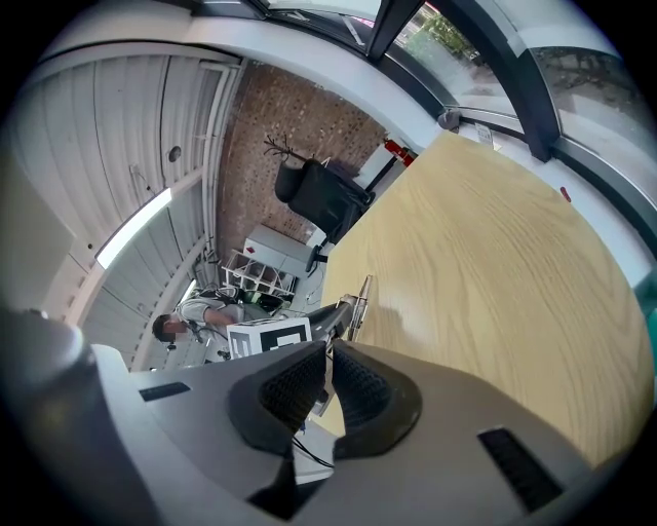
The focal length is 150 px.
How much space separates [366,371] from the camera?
73 mm

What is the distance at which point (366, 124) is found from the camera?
172.5 centimetres

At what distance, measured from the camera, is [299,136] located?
6.291 ft

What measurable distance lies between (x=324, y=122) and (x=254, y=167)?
139.3cm

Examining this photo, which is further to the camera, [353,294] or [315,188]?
[315,188]

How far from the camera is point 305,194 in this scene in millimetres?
1059

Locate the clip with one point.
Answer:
(359,297)

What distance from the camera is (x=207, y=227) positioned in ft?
9.27

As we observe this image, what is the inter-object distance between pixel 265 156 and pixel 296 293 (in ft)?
10.00

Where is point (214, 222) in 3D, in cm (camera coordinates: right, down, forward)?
(-261.0, -93.8, 300.1)

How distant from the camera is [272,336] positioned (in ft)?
0.46

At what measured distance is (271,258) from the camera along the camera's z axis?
3.12 m

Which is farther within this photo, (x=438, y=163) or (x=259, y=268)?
(x=259, y=268)

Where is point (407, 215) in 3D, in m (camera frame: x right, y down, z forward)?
(0.174, -0.109, 0.319)

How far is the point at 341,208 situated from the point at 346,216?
0.941 feet

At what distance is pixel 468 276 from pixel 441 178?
0.22 m

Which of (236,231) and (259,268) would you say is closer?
(236,231)

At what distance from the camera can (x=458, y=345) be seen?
0.14 m
